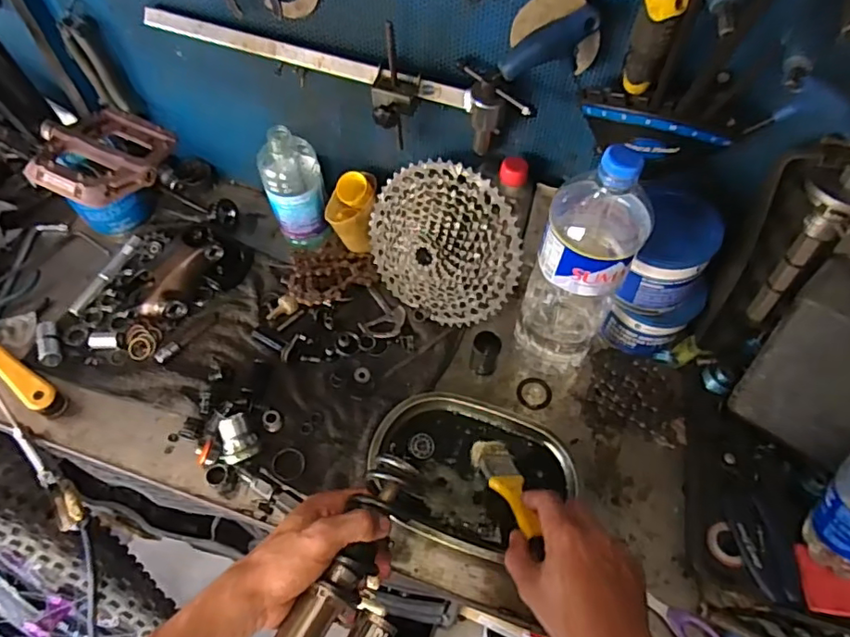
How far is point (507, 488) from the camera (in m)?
0.543
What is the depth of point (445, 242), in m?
0.633
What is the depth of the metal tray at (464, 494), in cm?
60.6
